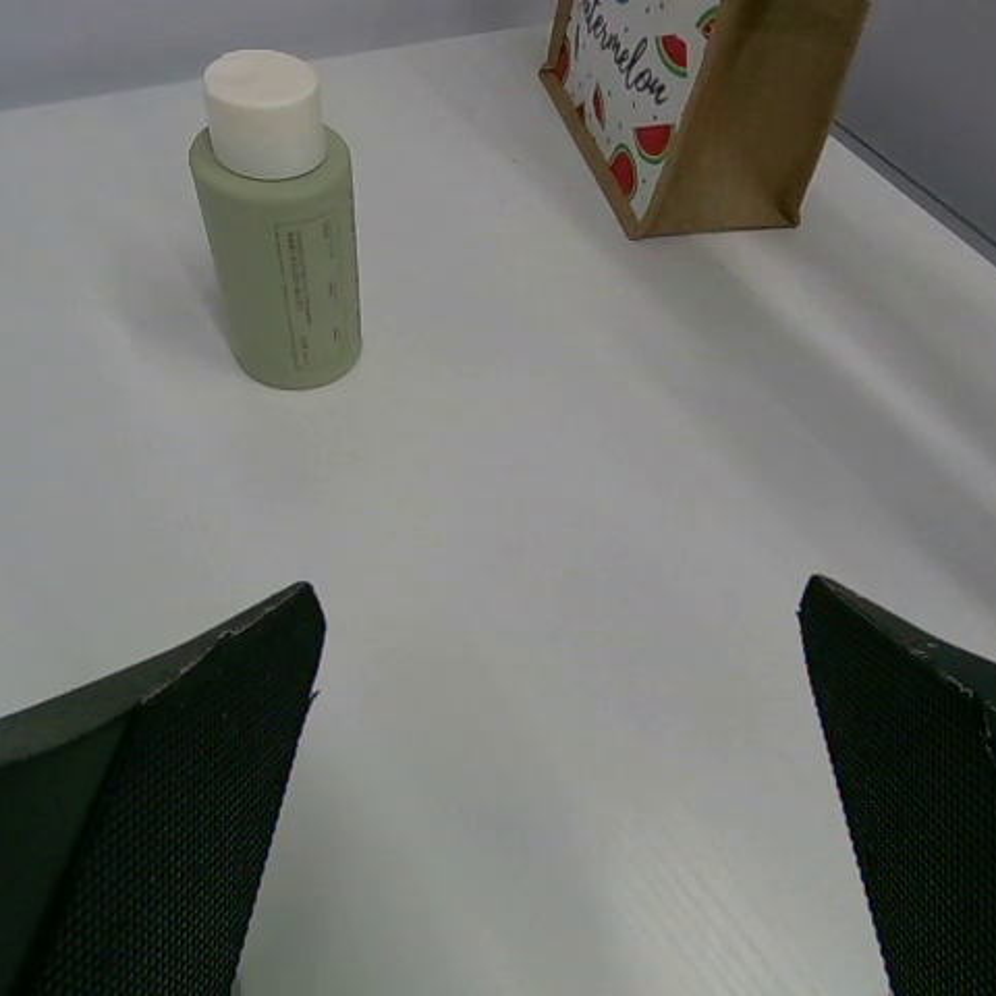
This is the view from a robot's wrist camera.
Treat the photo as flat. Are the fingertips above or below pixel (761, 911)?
above
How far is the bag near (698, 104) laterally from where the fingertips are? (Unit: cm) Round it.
right: 8
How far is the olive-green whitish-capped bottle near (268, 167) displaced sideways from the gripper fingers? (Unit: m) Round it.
left: 0.12
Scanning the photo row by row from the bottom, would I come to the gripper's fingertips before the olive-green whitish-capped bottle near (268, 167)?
yes
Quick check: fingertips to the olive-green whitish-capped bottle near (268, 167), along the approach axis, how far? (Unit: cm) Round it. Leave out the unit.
23
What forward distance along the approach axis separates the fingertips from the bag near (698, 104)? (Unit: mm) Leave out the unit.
410
